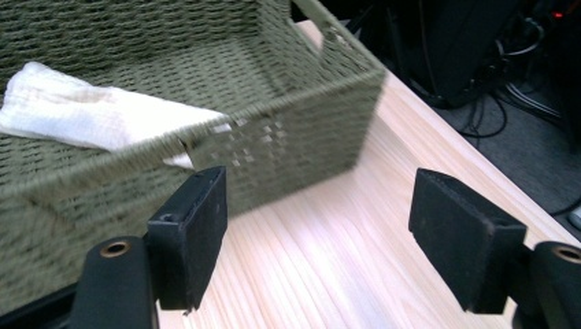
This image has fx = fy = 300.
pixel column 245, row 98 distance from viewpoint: 14.2 in.
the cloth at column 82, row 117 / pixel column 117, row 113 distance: 1.3 in.
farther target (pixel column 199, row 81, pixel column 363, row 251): Pixel column 199, row 81.
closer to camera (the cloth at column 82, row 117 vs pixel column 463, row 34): The cloth at column 82, row 117.
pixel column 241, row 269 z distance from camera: 9.7 in.
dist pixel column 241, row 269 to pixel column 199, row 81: 9.4 in.
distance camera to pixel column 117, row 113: 12.1 in.
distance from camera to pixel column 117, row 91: 12.5 in.
